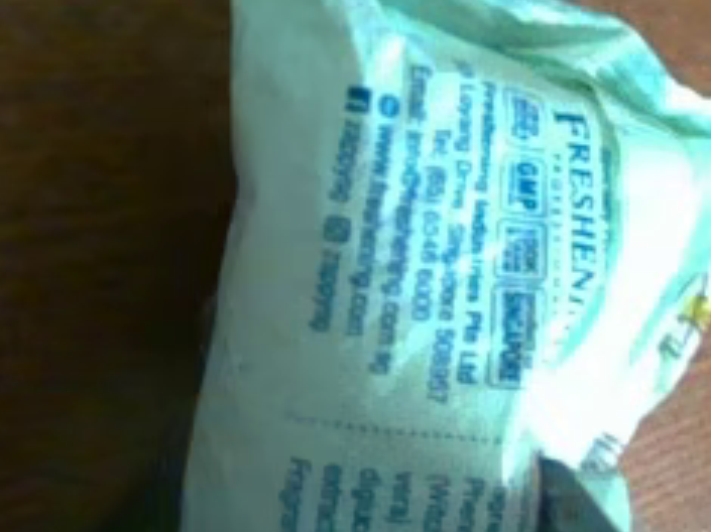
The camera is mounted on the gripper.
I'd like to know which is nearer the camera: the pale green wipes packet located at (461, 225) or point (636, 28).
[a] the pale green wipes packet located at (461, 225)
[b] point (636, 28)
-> [a]
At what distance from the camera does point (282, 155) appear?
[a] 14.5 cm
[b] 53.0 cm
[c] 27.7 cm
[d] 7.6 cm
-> [d]
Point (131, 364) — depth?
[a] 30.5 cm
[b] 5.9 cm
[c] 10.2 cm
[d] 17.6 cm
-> [c]
